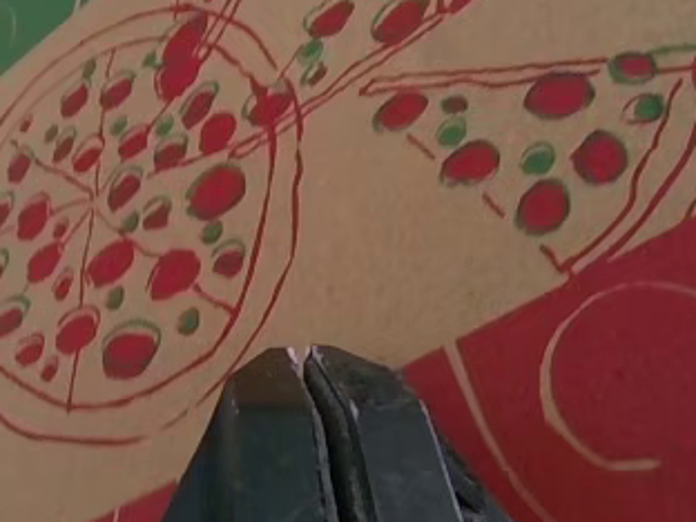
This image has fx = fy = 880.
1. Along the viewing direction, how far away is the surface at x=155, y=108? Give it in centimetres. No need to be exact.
roughly 16 centimetres
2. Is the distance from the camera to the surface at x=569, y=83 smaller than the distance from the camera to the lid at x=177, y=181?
yes
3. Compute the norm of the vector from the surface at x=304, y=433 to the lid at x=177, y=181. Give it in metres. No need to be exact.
roughly 0.08 metres
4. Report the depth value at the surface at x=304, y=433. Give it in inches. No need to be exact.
roughly 3 inches
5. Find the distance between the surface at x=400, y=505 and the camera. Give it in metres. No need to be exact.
roughly 0.07 metres
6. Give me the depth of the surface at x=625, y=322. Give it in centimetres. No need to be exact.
roughly 9 centimetres
